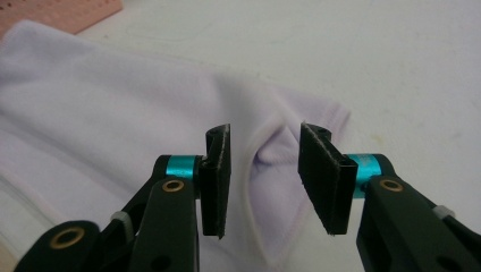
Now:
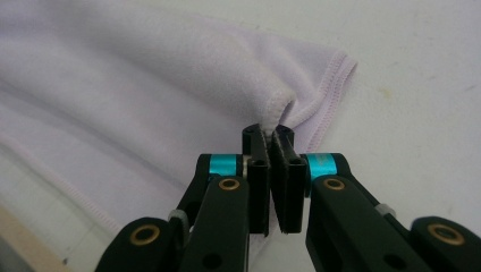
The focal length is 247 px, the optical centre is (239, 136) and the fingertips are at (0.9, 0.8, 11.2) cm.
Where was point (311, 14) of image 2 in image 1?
[307, 63]
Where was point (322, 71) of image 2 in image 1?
[318, 121]
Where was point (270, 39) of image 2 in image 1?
[269, 87]
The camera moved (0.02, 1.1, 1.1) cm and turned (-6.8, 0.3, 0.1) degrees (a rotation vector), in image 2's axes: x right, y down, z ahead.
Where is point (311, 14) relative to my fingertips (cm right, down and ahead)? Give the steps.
In image 1: (307, 63)
Lens distortion: small
Without the rotation = (307, 63) rotated by (6.8, -0.3, -0.1) degrees = (308, 30)
Shift in y = 30 - 14 = 16 px
Pixels from centre = 30 - 136 = -106 px
Depth = (focal length * move down - pixels from centre * move ahead) / shift = (247 * 1.1 - (-106) * 1.1) / 16 = (271.7 - (-116.6)) / 16 = 388.3 / 16 = 24.3 cm
Right of the camera ≈ 7.1 cm
Down from the camera ≈ -12.2 cm
Offset = (right, down, depth) - fingertips = (7.1, -12.2, 24.3) - (0.9, 0.8, 11.2) = (6.2, -13.0, 13.1) cm
Between the fingers? no
